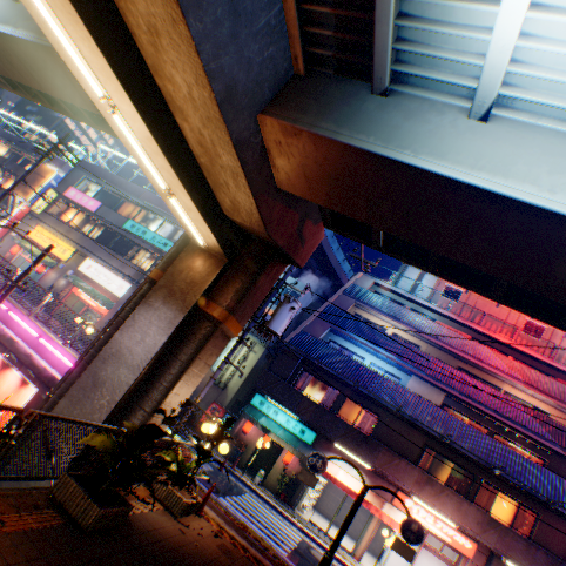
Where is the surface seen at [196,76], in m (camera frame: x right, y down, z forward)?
(-1.37, -3.25, 6.05)

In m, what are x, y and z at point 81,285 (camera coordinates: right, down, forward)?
(-15.34, 0.26, 28.48)

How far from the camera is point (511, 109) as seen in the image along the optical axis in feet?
20.2

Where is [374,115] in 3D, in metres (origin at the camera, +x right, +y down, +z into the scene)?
(1.60, -2.94, 6.75)

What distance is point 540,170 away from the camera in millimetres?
5599

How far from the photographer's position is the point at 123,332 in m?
10.8

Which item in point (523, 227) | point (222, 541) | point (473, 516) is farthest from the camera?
point (473, 516)

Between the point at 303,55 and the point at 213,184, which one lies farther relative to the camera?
the point at 213,184

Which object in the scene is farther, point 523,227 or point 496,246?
point 496,246

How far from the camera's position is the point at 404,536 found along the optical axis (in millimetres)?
8543

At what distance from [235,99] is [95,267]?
27627 millimetres

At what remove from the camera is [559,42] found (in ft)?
16.7

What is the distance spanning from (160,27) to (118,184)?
31.6m

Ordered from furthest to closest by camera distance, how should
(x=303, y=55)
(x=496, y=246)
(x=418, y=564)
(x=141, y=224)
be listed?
(x=141, y=224)
(x=418, y=564)
(x=303, y=55)
(x=496, y=246)

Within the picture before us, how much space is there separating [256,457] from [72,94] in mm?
22378

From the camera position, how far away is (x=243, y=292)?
11.2 metres

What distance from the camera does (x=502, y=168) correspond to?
5.74 metres

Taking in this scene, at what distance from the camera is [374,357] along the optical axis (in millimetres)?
24659

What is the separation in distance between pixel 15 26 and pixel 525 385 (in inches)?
1152

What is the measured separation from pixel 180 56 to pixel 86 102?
25.0 ft

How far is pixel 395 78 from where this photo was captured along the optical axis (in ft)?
22.7

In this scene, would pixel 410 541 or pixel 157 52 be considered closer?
pixel 157 52

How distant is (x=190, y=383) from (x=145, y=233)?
22488mm
